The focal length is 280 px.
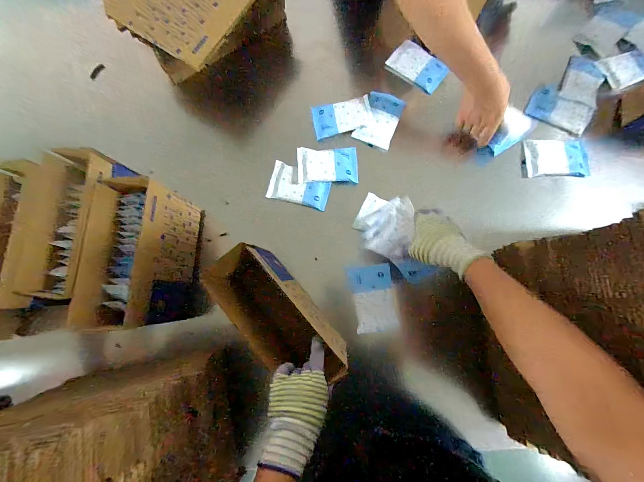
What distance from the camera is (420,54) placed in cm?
72.7

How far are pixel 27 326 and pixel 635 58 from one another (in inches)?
65.96

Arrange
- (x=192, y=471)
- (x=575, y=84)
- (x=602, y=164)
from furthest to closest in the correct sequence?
(x=602, y=164) > (x=575, y=84) > (x=192, y=471)

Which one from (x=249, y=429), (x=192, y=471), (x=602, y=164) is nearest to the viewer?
(x=192, y=471)

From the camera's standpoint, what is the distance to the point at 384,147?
67.8cm

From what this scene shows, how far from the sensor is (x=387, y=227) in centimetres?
49.2

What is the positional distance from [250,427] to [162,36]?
0.743 metres

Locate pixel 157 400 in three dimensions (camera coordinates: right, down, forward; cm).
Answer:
(-20.0, 19.4, 34.5)

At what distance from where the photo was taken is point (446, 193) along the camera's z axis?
834 millimetres

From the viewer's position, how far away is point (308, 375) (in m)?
0.408

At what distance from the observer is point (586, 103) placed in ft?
2.333

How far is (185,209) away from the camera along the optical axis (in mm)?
587

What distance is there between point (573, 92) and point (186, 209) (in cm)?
98.1

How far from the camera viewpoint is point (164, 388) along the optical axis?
1.188 ft

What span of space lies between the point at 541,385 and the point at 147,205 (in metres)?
0.599

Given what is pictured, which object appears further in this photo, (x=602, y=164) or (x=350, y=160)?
(x=602, y=164)

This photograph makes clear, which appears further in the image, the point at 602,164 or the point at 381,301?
the point at 602,164

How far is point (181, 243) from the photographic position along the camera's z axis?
0.575 metres

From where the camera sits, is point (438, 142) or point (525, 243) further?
point (438, 142)

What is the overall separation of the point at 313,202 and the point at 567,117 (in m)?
0.676

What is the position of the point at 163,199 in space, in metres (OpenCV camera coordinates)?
(-0.290, -0.077, 0.520)

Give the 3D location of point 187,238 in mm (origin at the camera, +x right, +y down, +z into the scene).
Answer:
(-282, -4, 594)

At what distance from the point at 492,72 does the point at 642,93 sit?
47.0 centimetres
